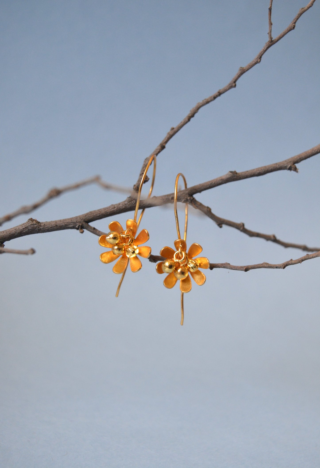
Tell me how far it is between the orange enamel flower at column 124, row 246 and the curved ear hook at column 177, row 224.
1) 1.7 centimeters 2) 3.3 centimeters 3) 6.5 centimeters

1

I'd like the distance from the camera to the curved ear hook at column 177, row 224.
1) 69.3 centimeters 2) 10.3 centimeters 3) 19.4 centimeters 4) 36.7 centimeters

3

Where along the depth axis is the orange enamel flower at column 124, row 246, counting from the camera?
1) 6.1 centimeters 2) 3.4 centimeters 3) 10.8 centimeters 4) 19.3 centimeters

4

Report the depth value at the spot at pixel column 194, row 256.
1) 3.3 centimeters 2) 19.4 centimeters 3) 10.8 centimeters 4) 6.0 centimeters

2

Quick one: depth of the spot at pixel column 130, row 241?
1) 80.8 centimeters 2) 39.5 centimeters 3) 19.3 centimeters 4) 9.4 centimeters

3

